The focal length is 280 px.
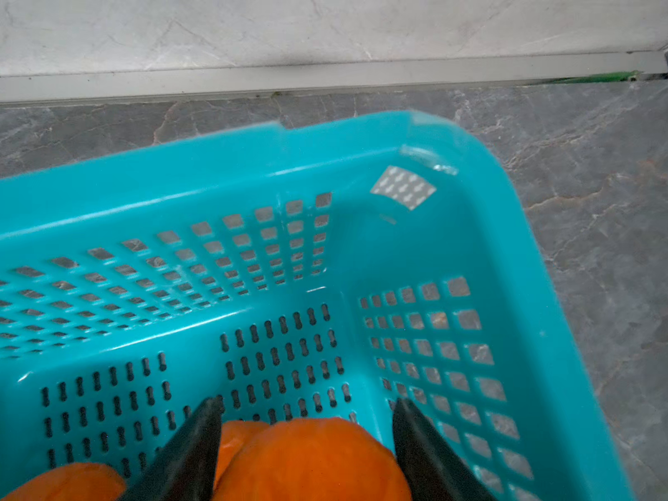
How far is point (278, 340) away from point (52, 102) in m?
0.205

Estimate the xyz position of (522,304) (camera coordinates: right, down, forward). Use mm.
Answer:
(51, 14, 80)

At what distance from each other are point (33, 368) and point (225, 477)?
0.157m

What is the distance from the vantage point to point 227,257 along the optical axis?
113mm

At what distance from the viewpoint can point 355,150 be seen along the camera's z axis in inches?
3.06

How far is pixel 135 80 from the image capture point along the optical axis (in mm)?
181

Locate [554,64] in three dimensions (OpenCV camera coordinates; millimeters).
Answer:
(181, -143, 246)

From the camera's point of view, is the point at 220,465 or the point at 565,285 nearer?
the point at 220,465

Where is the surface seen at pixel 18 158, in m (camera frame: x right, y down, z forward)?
(-0.196, -0.053, 0.160)

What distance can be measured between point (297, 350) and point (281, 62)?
0.189m

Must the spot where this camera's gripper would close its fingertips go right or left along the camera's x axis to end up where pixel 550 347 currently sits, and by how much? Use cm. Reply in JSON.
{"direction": "right", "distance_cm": 6.4}

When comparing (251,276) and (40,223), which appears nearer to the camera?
(40,223)

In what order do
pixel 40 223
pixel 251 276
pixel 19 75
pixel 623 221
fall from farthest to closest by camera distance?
pixel 623 221, pixel 19 75, pixel 251 276, pixel 40 223

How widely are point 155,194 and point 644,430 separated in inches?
11.91

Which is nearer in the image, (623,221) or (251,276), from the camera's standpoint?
(251,276)

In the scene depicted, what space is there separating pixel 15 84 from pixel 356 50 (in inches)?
9.19

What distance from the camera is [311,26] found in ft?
0.614

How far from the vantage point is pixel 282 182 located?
0.077m

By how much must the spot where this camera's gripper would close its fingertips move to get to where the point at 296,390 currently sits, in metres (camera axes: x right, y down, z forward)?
(-0.016, 0.025, 0.067)

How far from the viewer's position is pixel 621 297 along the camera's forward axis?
0.211 m

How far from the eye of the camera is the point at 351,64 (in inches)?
8.36

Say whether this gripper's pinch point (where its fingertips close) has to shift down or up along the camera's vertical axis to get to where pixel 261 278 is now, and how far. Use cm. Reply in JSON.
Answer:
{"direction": "up", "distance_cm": 3.7}

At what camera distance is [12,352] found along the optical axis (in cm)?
12.0

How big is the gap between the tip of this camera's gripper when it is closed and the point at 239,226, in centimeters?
6.4

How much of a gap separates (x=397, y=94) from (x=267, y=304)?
6.59 inches

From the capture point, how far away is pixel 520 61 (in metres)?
0.242

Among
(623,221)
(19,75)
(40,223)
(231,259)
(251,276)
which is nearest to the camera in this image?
(40,223)
